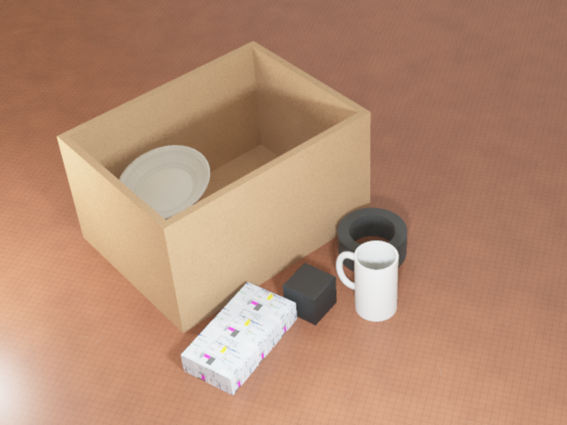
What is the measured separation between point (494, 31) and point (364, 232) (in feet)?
2.331

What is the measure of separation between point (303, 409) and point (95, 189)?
472 mm

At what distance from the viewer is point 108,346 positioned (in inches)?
59.88

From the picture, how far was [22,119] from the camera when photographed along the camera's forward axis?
199.1 cm

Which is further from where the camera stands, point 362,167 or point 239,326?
point 362,167

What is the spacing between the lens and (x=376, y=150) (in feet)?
6.065

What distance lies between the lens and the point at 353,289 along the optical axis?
154.8 cm

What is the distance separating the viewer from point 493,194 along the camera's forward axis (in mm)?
1735

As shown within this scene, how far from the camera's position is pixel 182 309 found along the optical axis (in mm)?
1502

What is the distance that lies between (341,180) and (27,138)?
69.0 centimetres

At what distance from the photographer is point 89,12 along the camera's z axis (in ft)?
7.538

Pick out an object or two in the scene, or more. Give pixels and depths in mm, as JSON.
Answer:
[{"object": "box", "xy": [239, 338], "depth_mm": 1467}, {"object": "plate", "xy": [168, 178], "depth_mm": 1641}]

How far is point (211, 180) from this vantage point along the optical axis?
180.5 centimetres

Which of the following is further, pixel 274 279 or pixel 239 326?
pixel 274 279

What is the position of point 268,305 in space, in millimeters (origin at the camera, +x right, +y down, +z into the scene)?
(-22, 142, 1514)

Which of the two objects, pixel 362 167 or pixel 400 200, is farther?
pixel 400 200

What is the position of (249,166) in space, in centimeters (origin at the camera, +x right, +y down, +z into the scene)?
(-6.3, -8.5, 182.8)

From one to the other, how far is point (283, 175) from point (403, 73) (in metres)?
0.629
